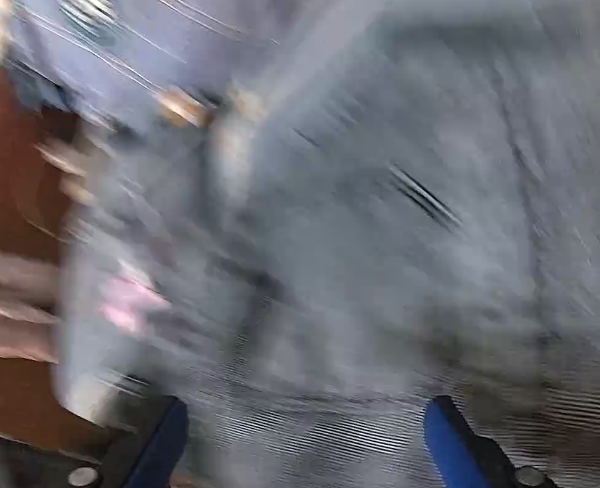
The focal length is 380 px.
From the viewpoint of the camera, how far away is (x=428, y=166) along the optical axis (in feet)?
0.44

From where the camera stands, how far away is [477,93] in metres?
0.12

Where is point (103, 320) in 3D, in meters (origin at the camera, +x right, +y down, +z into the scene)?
(-0.244, 0.088, 0.419)

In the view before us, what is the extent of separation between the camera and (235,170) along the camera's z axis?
39.8 centimetres

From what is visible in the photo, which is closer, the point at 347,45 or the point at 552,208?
the point at 552,208

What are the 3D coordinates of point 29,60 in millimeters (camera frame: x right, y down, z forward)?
(-480, -353, 499)

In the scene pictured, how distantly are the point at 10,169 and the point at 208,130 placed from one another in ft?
1.41

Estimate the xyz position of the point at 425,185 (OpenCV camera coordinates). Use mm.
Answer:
(46, -22, 134)

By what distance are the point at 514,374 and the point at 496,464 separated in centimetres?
3.2

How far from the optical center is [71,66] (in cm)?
50.1

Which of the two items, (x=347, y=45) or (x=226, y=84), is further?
(x=226, y=84)

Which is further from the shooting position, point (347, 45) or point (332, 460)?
point (347, 45)

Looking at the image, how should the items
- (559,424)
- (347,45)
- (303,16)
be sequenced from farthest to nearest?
(303,16), (347,45), (559,424)

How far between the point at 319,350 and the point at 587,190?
0.12m

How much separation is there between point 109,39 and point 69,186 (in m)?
0.30

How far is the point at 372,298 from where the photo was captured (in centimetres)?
14.5

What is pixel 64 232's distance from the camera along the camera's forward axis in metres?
0.59

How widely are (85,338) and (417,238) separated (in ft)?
1.49

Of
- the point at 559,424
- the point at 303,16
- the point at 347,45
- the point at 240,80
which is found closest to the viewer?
the point at 559,424

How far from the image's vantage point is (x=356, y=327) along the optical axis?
0.15 meters

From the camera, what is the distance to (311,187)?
0.614 feet

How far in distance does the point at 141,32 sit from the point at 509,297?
0.53 m

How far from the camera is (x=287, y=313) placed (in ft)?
0.58
